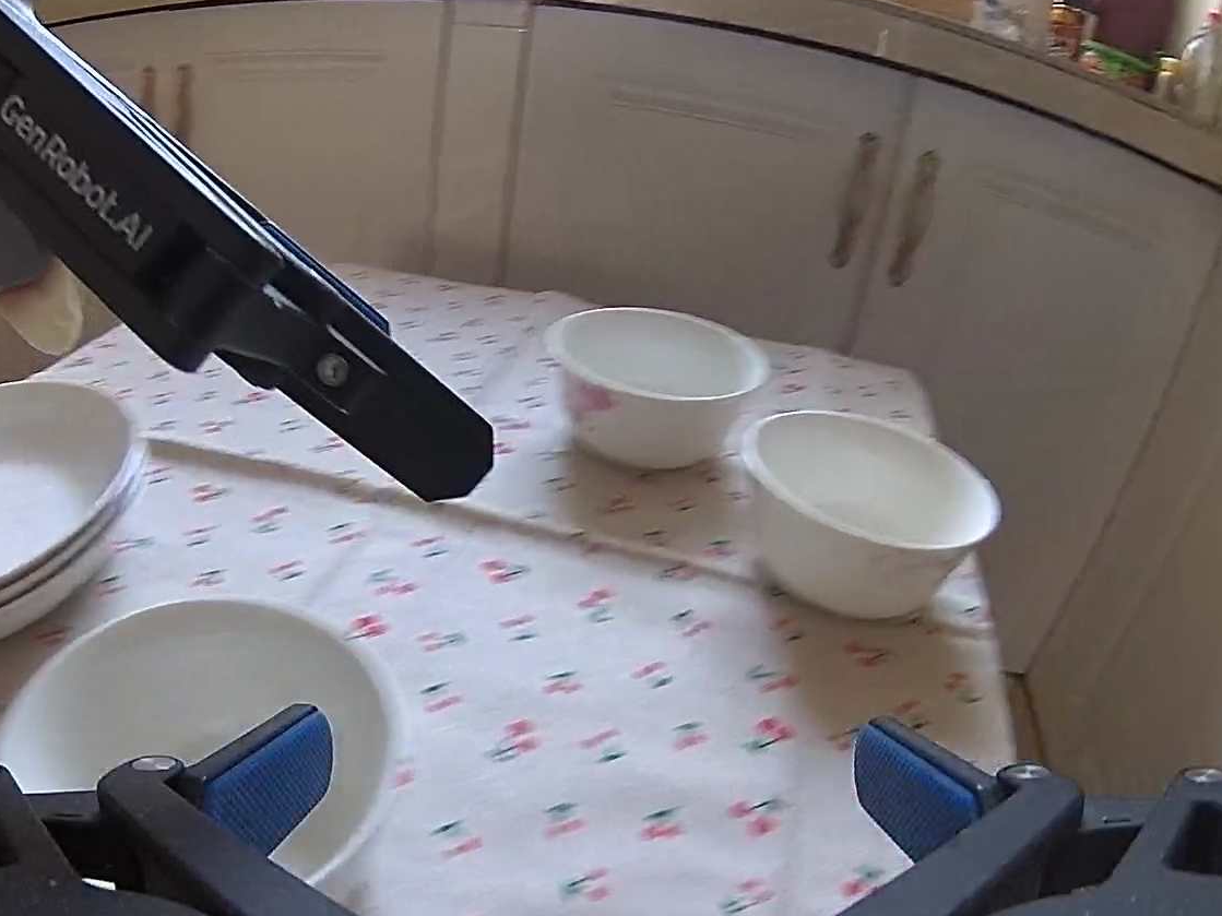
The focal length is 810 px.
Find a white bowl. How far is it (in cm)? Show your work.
Pixel: (699, 364)
Edge pixels: (562, 388), (758, 388)
Apparent size = 758 - 562 = 196 px
Physical size ~ 10.0 cm
Distance from the camera = focal length * physical size / apparent size = 810 * 10.0 / 196 = 41.3 cm
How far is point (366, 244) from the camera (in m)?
0.85
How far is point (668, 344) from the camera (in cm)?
44.6
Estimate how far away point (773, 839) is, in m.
0.23
